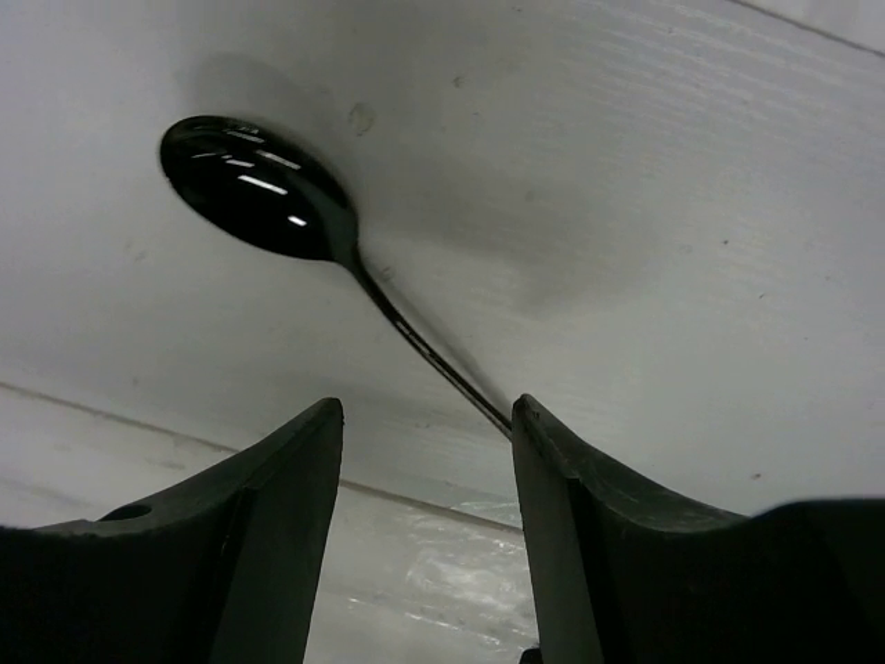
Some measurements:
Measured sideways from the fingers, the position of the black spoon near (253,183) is 4.2 cm to the left.
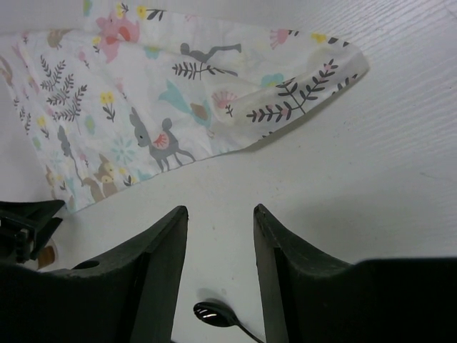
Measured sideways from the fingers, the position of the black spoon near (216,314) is 1.0 cm to the left.
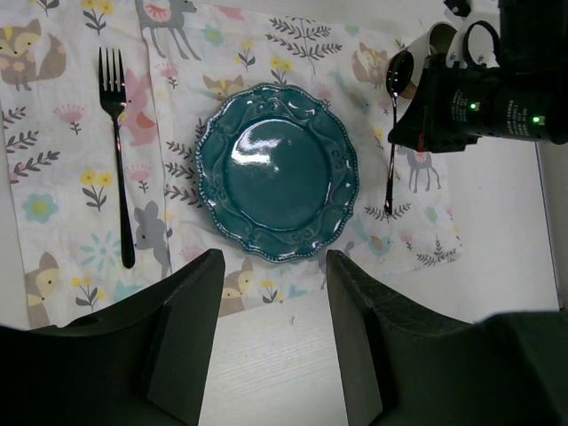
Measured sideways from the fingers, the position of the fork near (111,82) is 16.7 cm to the left.
